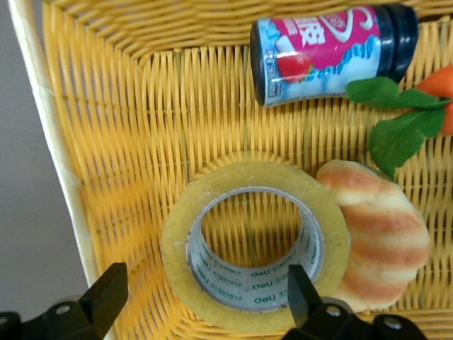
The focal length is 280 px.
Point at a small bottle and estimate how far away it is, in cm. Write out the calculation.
Location: (325, 49)
Opposite edges: (251, 64), (416, 43)
Size in the image = √((416 − 251)² + (64 − 43)²) = 166 px
Physical size ≈ 8.3 cm
Depth = focal length × physical size ÷ size in the image = 280 × 8.3 ÷ 166 = 14.0 cm
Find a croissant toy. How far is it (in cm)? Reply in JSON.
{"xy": [375, 227], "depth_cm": 17.4}
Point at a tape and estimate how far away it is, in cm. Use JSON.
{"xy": [248, 171], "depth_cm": 15.2}
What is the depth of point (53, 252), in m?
0.227
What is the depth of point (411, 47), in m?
0.137
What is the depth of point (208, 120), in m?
0.194
